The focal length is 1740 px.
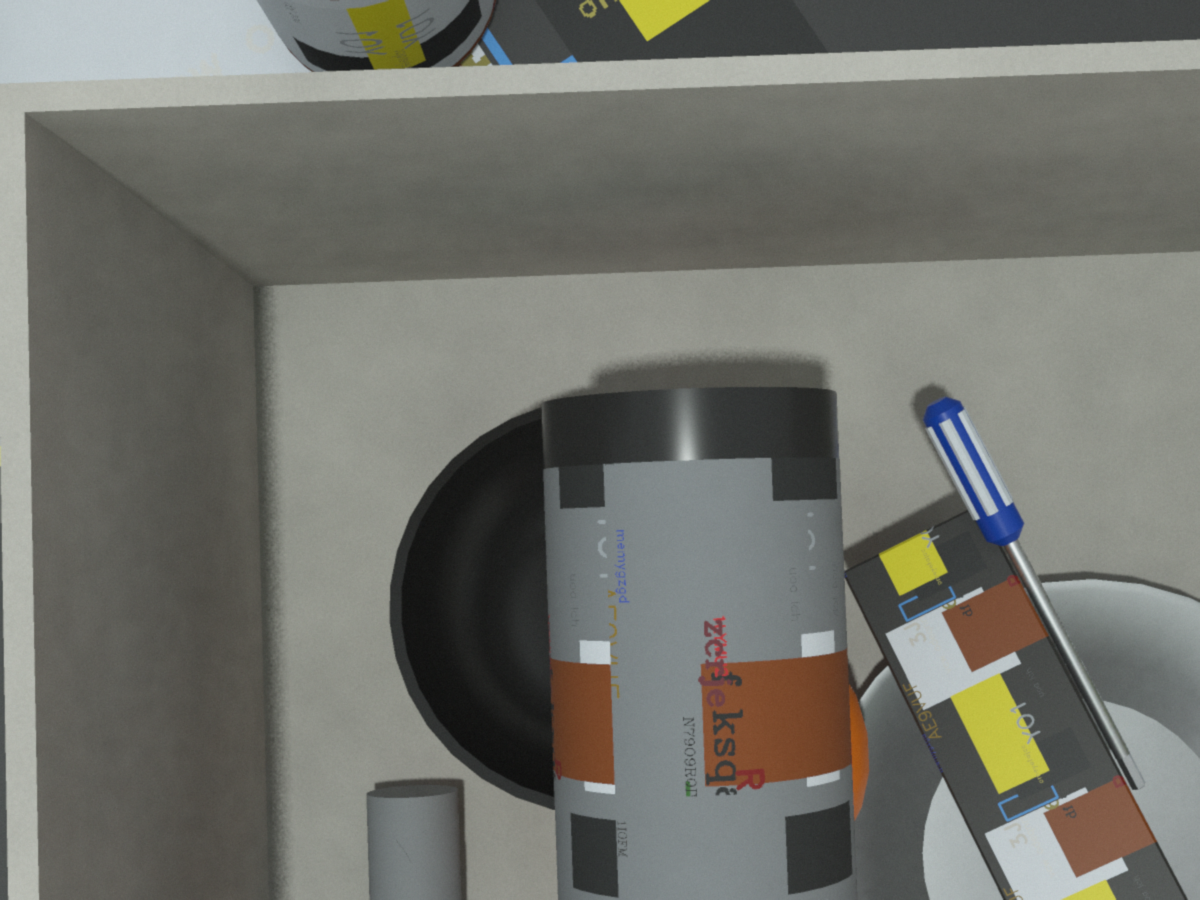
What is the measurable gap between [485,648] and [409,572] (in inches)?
1.21

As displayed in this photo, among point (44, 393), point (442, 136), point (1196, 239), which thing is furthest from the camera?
point (1196, 239)

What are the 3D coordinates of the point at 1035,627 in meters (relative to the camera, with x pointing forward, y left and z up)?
(0.470, -0.118, -0.048)

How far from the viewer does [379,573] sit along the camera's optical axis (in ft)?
1.77

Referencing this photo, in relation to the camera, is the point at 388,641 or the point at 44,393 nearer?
the point at 44,393

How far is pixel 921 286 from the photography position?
544mm

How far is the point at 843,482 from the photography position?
1.774 ft

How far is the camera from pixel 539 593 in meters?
0.47

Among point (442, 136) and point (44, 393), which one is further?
point (442, 136)

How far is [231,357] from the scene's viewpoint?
0.51 meters

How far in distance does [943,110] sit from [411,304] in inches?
9.12

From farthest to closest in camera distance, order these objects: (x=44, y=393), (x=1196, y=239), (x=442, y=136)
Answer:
1. (x=1196, y=239)
2. (x=442, y=136)
3. (x=44, y=393)

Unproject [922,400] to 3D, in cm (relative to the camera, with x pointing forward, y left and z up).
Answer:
(54.2, -10.1, 1.5)

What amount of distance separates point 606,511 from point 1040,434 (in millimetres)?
222

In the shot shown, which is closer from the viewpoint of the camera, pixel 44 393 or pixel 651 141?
pixel 44 393

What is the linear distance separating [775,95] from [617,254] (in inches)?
6.97

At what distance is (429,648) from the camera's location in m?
0.45

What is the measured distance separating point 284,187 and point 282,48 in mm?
166

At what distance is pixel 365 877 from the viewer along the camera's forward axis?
534 mm

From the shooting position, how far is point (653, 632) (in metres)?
0.36

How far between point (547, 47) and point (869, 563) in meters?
0.20

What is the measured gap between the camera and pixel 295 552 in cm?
53.9

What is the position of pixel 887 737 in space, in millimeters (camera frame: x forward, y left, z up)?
(522, -86, -86)
